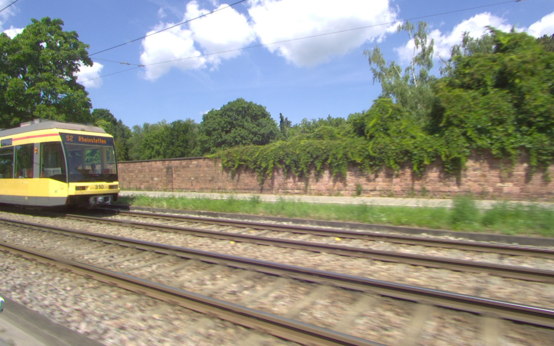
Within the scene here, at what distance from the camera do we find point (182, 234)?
8.23 meters

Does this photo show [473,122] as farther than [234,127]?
No

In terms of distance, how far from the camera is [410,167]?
43.7 feet

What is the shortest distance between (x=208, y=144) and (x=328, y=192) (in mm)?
57077

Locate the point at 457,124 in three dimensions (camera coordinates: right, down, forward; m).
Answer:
(6.99, -1.81, 12.17)

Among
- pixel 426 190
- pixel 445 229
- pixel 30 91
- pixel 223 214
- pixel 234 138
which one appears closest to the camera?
pixel 445 229

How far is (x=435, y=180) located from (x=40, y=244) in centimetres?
1305

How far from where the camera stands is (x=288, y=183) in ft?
53.8

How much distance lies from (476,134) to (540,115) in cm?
198

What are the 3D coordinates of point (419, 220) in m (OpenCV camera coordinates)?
(3.41, 1.10, 7.54)

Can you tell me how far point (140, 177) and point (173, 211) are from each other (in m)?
12.8

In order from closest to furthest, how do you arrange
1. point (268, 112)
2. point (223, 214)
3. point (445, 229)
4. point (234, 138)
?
point (445, 229), point (223, 214), point (234, 138), point (268, 112)

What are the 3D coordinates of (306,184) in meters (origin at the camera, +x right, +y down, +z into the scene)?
(1.46, 0.55, 15.82)

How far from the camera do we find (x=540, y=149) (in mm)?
10845

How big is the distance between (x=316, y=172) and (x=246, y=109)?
57923mm

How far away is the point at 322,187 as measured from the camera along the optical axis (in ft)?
50.5

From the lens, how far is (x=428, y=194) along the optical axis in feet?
42.5

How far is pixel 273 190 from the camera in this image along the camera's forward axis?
16.7 meters

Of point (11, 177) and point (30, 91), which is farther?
point (30, 91)

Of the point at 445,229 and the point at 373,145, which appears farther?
the point at 373,145

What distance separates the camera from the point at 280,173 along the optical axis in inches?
648

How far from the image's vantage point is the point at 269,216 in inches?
386

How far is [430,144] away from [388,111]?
8.49 feet
